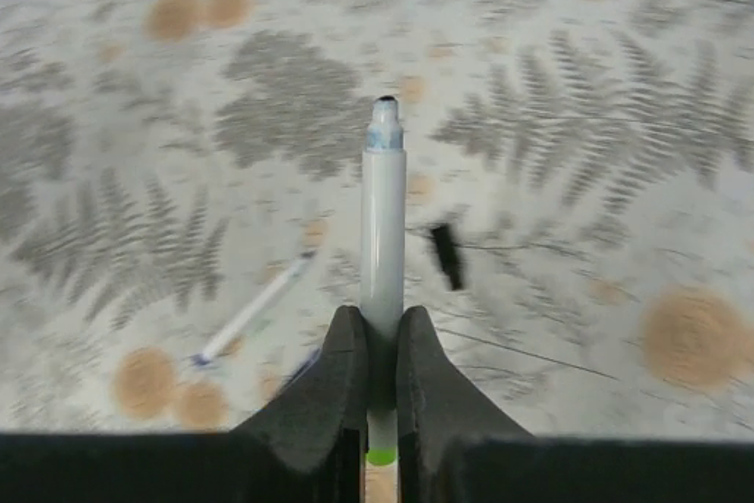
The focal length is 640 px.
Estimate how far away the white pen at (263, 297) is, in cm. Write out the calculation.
Actual size ≈ 8.8 cm
Opposite edges: (197, 364), (310, 251)
Size in the image = √((310 − 197)² + (364 − 251)²) = 160 px
Distance from the camera = focal length × actual size / size in the image = 640 × 8.8 / 160 = 35.2 cm
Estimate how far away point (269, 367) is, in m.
0.343
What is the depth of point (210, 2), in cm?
41.4
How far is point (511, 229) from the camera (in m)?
0.323
